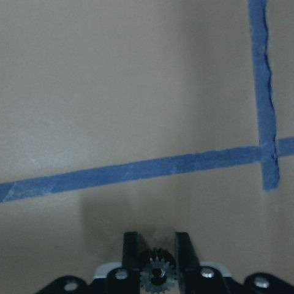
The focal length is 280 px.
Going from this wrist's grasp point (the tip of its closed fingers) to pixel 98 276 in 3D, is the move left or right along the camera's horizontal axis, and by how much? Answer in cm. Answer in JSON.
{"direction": "left", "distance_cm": 3.1}

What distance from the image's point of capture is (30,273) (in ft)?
0.504

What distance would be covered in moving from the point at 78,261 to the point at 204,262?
68 mm

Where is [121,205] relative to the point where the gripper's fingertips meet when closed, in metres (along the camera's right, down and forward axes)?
(-0.019, -0.027, -0.008)

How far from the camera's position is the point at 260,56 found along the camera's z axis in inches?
5.83

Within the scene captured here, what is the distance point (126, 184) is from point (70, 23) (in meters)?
0.086

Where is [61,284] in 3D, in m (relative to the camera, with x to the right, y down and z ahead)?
(-0.032, 0.051, 0.104)

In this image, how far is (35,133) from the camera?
0.143 m

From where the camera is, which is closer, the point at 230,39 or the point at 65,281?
the point at 65,281

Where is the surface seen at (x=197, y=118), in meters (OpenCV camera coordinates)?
(0.027, -0.015, 0.150)

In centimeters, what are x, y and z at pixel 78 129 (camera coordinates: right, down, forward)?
(-3.5, -0.9, 14.5)

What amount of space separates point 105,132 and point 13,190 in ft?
0.188

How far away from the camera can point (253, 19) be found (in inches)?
5.71

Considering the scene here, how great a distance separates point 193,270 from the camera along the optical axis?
4.65 inches

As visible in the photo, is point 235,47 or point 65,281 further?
point 235,47

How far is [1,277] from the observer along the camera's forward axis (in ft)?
0.500

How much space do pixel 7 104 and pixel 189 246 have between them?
0.115m

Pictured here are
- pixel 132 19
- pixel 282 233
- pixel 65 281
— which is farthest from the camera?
pixel 282 233

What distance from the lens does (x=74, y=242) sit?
0.503 ft

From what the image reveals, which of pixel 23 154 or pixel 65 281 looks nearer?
pixel 65 281

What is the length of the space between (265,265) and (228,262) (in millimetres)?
22

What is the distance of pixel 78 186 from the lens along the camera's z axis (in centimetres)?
14.9

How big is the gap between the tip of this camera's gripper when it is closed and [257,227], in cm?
5.8

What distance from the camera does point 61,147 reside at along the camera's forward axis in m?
0.145

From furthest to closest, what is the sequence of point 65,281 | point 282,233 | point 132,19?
point 282,233, point 132,19, point 65,281

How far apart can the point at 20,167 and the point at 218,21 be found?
0.413 feet
